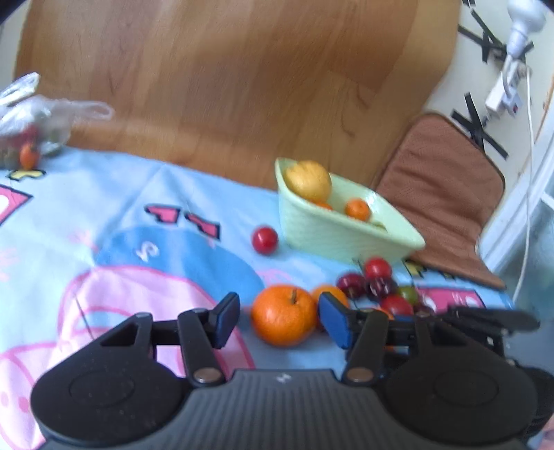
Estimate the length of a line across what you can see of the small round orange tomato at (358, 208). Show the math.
Real span: about 4.0 cm
Endpoints: (346, 204), (371, 213)
Span in the image = sqrt((371 - 346)^2 + (213 - 204)^2) = 27 px
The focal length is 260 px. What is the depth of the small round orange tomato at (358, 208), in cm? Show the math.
Depth = focal length * real span / span in the image = 260 * 4.0 / 27 = 38.5 cm
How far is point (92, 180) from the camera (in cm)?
22.1
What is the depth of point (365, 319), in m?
0.104
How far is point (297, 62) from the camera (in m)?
0.296
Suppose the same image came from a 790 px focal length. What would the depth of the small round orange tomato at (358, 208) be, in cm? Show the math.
Depth = focal length * real span / span in the image = 790 * 4.0 / 27 = 117.0 cm
